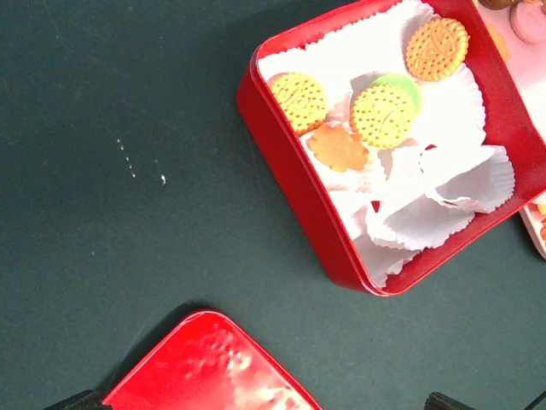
Comparing the spot at pixel x=423, y=318 and the spot at pixel x=37, y=168, the more distant object is the spot at pixel x=423, y=318.
The distance between the lens and the red tin at pixel x=299, y=201 is 0.261 m.
The camera's distance to the green cookie at pixel x=401, y=83 comes out to 0.289 m.
The image puts the spot at pixel x=460, y=360 at a depth of 0.308 m.
